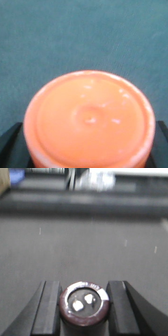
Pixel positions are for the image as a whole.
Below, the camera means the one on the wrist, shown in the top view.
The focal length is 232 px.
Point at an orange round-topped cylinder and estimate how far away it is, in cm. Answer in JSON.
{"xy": [89, 121], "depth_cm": 8.0}
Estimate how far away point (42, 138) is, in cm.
7.5
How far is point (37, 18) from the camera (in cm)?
34.4
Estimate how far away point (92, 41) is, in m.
0.291
